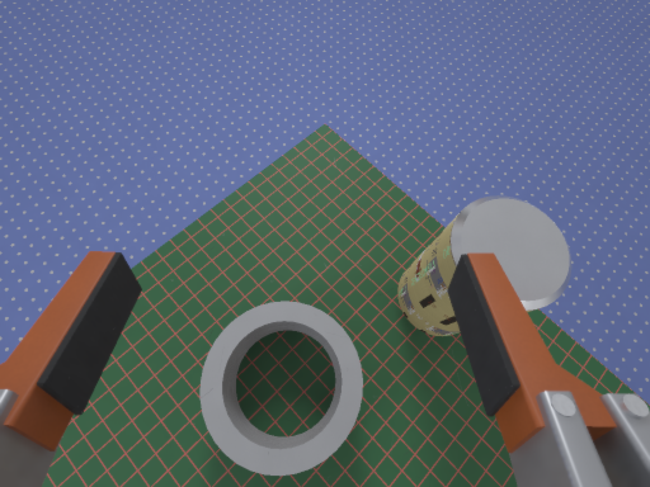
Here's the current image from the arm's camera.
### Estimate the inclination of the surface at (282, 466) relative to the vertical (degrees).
90

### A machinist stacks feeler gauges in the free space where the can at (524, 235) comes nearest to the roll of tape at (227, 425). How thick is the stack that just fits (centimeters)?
5.6

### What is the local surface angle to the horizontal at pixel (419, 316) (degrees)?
90

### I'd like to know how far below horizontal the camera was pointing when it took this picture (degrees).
68

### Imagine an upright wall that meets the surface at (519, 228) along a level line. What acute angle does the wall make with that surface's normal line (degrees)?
0

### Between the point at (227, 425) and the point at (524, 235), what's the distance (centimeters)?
20.4

